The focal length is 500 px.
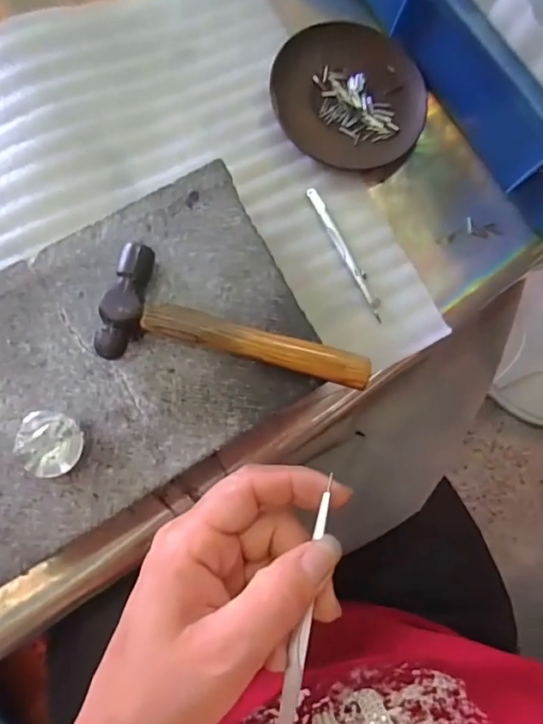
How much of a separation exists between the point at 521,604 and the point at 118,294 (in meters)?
0.963

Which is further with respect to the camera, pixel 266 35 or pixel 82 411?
pixel 266 35

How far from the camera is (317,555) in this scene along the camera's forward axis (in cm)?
19.8

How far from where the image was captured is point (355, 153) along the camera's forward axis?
1.234ft

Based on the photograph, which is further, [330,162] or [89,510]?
[330,162]

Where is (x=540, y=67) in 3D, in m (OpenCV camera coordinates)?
(0.166, -0.181, 0.309)

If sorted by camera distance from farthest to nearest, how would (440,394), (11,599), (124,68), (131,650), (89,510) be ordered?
(440,394), (124,68), (11,599), (89,510), (131,650)

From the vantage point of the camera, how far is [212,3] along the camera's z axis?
1.260ft

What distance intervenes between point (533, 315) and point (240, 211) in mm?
796

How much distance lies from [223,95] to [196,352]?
216mm

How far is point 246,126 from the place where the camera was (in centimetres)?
37.9

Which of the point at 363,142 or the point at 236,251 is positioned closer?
the point at 236,251

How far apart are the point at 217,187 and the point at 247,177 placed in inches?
2.93

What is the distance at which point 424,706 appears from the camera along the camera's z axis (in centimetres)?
22.1

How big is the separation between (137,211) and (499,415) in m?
0.848

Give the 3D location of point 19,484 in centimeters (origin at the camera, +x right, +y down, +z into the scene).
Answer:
(-13.7, 6.6, 27.2)

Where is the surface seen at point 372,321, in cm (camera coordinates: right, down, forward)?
(7.3, -3.0, 36.4)

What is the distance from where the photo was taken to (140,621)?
188 mm

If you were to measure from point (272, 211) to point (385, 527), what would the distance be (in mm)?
266

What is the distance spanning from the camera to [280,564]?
0.193 meters

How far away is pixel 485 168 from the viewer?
0.386 m

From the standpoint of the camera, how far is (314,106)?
37.8cm

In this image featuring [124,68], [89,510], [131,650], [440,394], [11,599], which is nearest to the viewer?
[131,650]
